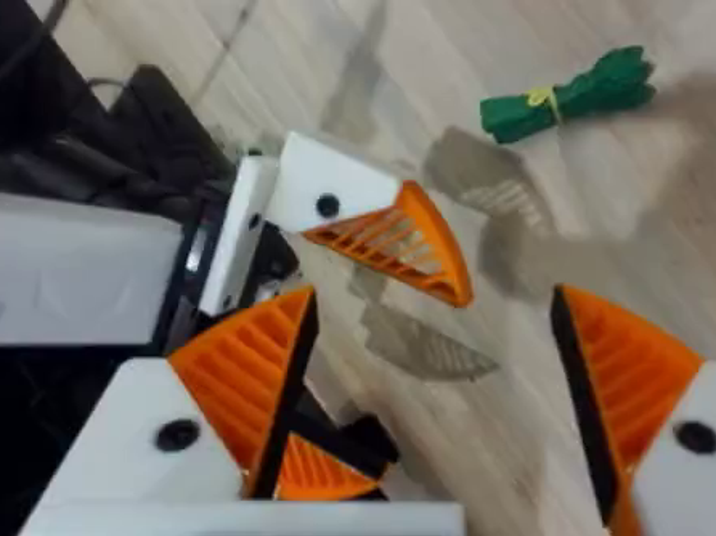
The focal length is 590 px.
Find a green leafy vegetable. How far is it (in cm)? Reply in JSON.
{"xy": [569, 93], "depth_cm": 33.7}
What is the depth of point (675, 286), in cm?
36.7
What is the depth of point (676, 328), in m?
0.37
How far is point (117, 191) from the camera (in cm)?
27.5
